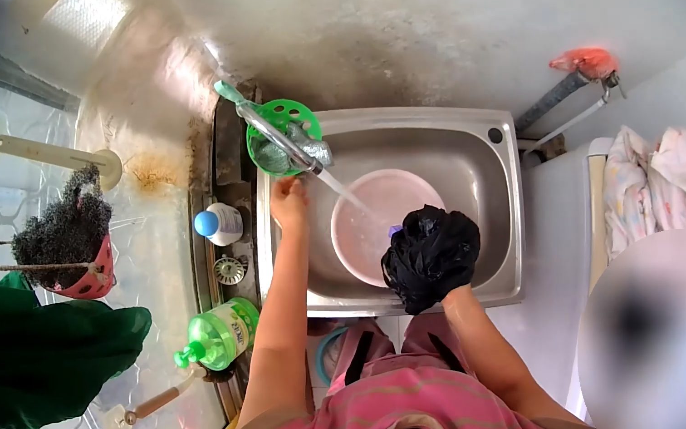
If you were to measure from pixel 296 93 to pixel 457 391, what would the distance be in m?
0.824

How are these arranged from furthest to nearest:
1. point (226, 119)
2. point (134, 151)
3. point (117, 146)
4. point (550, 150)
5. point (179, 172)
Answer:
point (550, 150), point (226, 119), point (179, 172), point (134, 151), point (117, 146)

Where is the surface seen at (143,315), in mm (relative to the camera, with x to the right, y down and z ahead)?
(-304, 150, 322)

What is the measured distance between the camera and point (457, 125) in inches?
23.01

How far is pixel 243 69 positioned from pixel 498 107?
2.745 ft

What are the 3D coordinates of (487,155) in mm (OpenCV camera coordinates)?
(376, -157, 653)

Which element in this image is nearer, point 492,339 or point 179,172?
point 492,339

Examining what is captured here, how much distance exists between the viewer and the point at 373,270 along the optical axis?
25.23 inches

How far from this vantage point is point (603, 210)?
15.58 inches

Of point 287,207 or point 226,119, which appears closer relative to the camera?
point 287,207

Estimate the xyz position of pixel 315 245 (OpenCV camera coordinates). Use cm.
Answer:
(-7.3, 8.1, 73.2)

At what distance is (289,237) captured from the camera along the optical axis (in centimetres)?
45.5

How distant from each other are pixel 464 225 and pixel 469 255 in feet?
0.160

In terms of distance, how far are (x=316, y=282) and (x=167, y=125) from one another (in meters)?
0.482

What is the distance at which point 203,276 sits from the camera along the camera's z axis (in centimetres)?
58.9

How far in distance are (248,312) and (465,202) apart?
2.019ft

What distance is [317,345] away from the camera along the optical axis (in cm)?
114.9

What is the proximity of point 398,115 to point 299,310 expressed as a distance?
461 mm

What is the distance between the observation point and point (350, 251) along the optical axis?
2.164 ft

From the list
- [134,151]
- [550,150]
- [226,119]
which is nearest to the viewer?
[134,151]

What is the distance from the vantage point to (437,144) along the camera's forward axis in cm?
73.4

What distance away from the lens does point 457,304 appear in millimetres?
431
